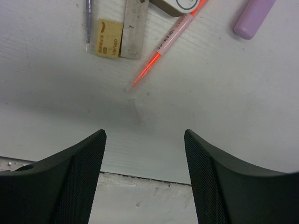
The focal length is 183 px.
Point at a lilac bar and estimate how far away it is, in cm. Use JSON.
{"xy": [255, 18], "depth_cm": 18.5}
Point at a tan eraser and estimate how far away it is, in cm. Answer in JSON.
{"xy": [109, 38], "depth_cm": 16.7}
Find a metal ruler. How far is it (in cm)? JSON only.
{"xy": [134, 28], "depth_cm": 16.9}
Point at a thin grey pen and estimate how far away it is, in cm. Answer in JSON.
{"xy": [88, 19], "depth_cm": 16.5}
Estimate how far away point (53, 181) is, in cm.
7.4
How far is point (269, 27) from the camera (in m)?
0.209
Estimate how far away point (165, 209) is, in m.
0.274
